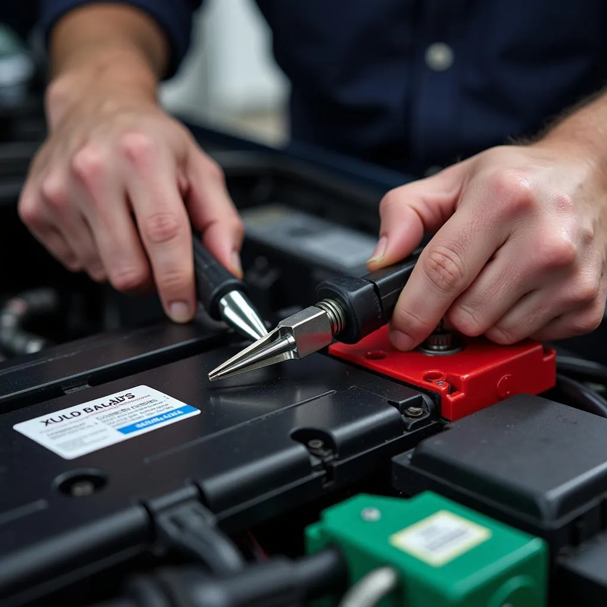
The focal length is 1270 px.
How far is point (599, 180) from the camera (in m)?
0.650
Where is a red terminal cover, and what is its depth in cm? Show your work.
Position in the image: (460, 370)
Endpoints: (329, 351), (555, 379)
Apparent size = √((555 − 329)² + (379 − 351)²) = 228 px
True size ≈ 10.7 cm
Distance from the camera = focal length × true size ÷ apparent size = 1270 × 10.7 ÷ 228 = 59.6 cm
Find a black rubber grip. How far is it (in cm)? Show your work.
Position in the image: (367, 298)
Endpoints: (335, 335), (419, 252)
Apparent size = √((419 − 335)² + (335 − 252)²) = 118 px
True size ≈ 5.6 cm
Distance from the camera = focal length × true size ÷ apparent size = 1270 × 5.6 ÷ 118 = 60.3 cm
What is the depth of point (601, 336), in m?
0.691
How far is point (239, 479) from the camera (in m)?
0.502
